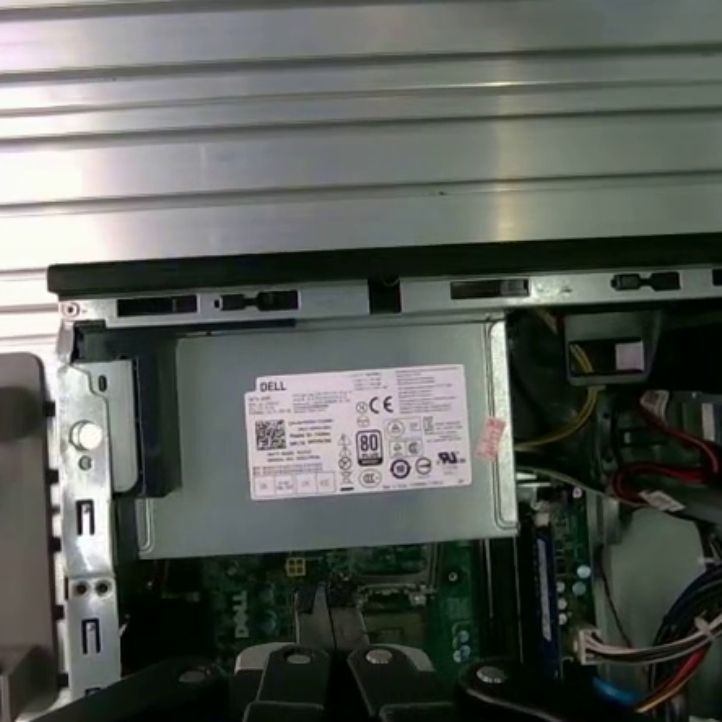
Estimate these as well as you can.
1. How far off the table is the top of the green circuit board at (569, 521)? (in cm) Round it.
2 centimeters.
